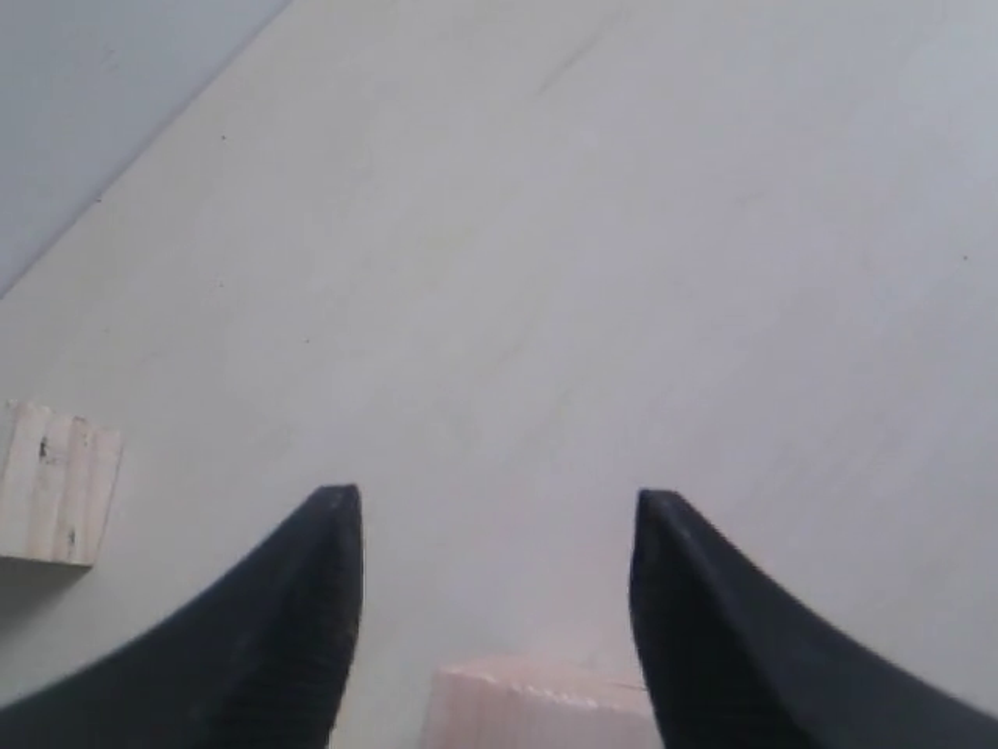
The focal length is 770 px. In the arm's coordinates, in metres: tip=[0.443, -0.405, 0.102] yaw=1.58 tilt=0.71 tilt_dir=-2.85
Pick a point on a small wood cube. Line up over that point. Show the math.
Small wood cube: at (60, 459)
Going straight down, the gripper lands at: (596, 571)
Gap right in the image ≈ -0.181 m
Gap up in the image ≈ 0.037 m
Image right, in the arm's axes = (cos(yaw), sin(yaw)) = (cos(1.58), sin(1.58)) = (-0.009, 1.000)
Image up, in the arm's axes = (-sin(yaw), cos(yaw)) = (-1.000, -0.009)
Move = gap right * image right + gap up * image up = -0.181 * (-0.009, 1.000) + 0.037 * (-1.000, -0.009) = (-0.035, -0.181) m
Target = tip + move = (0.443, -0.405) + (-0.035, -0.181) = (0.408, -0.586) m
Length of the move = sqrt((-0.035)^2 + (-0.181)^2) = 0.184 m
Lined up before the move (within 0.02 m)? 0.184 >= 0.02, so no
